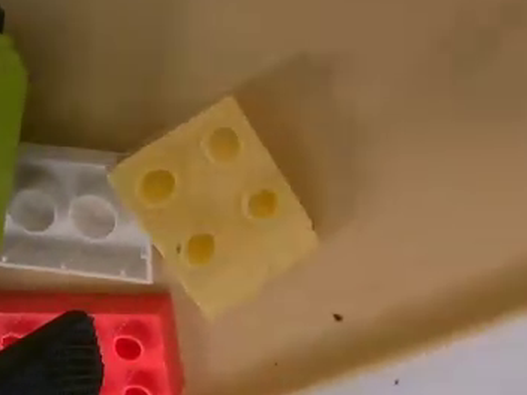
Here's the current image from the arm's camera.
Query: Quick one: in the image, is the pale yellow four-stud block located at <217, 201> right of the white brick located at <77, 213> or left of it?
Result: right
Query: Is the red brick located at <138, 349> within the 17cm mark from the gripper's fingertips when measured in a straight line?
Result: yep
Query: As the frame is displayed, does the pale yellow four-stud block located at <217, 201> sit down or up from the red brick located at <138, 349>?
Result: up
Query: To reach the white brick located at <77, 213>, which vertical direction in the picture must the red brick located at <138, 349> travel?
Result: up
